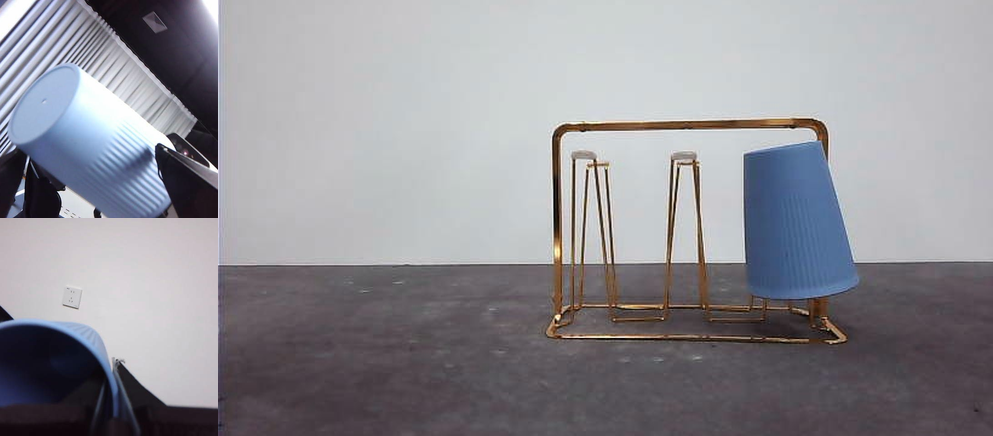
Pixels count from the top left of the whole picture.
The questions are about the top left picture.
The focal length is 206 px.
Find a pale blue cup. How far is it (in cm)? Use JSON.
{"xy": [79, 136], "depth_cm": 11.9}
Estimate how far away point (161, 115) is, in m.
3.71
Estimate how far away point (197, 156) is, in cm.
27.5
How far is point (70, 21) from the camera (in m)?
3.17
